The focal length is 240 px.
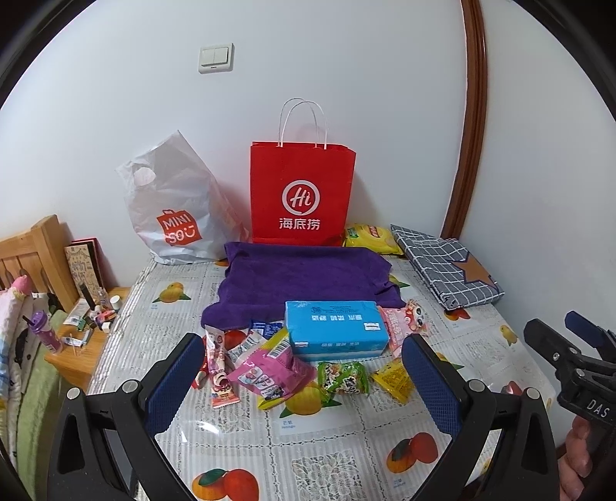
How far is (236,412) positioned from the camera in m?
0.263

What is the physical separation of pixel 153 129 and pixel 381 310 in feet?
2.286

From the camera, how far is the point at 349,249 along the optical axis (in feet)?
1.904

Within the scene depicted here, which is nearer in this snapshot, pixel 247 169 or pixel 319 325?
pixel 319 325

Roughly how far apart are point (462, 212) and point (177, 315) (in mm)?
899

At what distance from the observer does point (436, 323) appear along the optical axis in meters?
0.425

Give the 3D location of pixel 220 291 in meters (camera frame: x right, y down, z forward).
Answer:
(-0.163, 0.046, 0.441)

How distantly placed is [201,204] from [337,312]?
34.1cm

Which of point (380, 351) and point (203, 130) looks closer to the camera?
point (380, 351)

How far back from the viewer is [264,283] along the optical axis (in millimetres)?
492

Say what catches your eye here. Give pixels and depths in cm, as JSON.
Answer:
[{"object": "worktop", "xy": [346, 454], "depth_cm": 22.4}, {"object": "blue box", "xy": [335, 331], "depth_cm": 33.2}, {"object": "purple towel", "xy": [304, 277], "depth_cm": 52.1}, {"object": "red bag", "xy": [302, 192], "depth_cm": 50.8}]

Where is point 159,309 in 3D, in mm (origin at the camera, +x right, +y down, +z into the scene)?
(-288, 83, 401)

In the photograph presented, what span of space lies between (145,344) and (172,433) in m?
0.174

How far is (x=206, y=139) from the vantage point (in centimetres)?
51.0

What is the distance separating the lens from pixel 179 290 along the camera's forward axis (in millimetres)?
452

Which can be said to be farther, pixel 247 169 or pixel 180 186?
pixel 247 169

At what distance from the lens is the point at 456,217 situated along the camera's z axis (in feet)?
2.334

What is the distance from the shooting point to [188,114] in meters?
0.461
